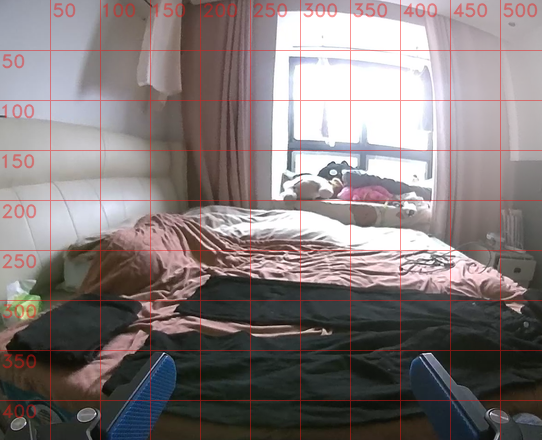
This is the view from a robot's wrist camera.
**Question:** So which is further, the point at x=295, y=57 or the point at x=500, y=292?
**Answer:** The point at x=295, y=57.

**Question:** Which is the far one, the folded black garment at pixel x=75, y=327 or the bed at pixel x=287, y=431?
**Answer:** The folded black garment.

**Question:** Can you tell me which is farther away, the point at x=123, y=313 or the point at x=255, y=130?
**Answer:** The point at x=255, y=130.

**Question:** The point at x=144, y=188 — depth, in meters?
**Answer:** 1.52 meters.

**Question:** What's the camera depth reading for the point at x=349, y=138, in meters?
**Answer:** 2.54 meters.

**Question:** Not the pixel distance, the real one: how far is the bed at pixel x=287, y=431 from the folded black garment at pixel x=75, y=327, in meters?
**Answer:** 0.49 meters.

